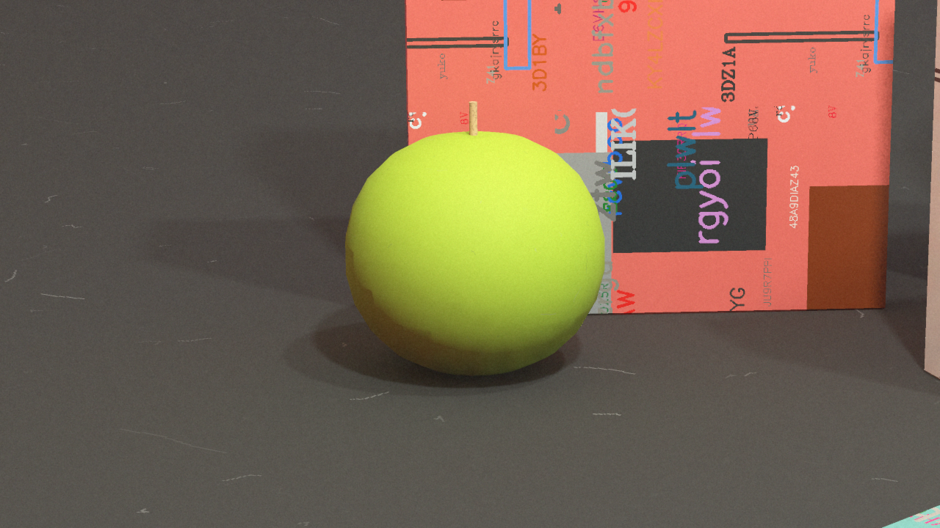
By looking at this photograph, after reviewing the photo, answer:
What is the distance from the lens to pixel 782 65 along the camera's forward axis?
82.0 centimetres

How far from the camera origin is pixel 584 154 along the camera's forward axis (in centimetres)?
82.5

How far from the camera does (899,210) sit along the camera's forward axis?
985 millimetres

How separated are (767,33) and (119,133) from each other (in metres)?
0.427

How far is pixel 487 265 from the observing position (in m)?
0.733

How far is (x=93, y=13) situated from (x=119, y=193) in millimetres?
513

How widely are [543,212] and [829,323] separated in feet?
0.441

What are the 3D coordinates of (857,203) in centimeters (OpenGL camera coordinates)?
(12.9, 2.0, -83.3)

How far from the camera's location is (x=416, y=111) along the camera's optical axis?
0.819 meters

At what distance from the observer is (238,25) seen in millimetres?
1470

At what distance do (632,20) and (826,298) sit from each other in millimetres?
116

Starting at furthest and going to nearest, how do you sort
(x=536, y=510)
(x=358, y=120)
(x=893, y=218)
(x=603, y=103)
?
(x=358, y=120)
(x=893, y=218)
(x=603, y=103)
(x=536, y=510)

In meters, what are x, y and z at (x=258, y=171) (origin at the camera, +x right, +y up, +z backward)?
(-0.090, 0.040, -1.071)

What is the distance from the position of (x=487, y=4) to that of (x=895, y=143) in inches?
13.97

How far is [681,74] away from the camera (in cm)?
82.0

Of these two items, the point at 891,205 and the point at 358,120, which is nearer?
the point at 891,205

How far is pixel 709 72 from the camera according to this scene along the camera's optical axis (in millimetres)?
820

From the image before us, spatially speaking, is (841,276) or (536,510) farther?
(841,276)

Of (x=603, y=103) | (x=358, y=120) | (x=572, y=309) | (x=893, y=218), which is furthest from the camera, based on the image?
(x=358, y=120)

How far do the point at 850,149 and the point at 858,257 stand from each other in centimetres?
3.7

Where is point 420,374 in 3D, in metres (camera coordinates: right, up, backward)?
(-0.015, -0.034, -0.775)

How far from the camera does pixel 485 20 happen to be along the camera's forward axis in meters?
0.813
